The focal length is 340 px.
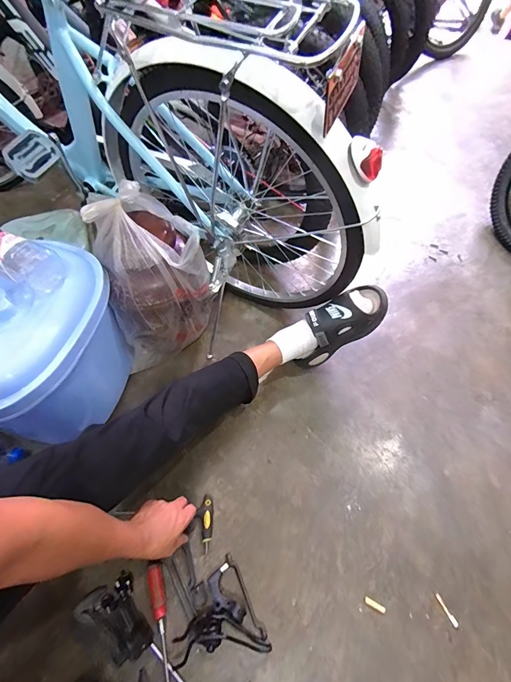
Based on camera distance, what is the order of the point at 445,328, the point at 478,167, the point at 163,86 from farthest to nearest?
1. the point at 478,167
2. the point at 445,328
3. the point at 163,86

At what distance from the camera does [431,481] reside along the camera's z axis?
2.393ft

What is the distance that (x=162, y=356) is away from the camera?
90.7 cm

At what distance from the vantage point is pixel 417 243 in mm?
1111

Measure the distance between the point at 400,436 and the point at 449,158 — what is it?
1249 millimetres

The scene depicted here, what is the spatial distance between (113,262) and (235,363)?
1.019 feet

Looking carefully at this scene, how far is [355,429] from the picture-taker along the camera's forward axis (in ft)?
2.56

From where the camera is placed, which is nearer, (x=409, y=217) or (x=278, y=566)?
(x=278, y=566)

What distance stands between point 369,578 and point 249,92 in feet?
2.71

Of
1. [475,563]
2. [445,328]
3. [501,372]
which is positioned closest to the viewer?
[475,563]

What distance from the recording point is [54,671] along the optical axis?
561 mm

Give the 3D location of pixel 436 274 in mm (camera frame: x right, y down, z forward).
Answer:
(562, -204, 1053)

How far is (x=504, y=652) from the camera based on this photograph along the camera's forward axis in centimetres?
56.7

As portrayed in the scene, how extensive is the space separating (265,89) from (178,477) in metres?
0.71

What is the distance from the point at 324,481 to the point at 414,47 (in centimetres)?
175.8

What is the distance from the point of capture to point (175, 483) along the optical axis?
717 mm

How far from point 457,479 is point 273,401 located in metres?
0.43

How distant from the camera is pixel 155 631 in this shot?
58.2 centimetres

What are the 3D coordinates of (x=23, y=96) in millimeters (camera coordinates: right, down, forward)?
(-699, -731, 1000)

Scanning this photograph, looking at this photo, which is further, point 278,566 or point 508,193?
point 508,193

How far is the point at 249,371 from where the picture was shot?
2.359ft

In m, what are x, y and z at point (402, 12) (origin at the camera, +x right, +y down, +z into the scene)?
(0.575, -1.283, 1.329)

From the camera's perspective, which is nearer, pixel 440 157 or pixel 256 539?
pixel 256 539
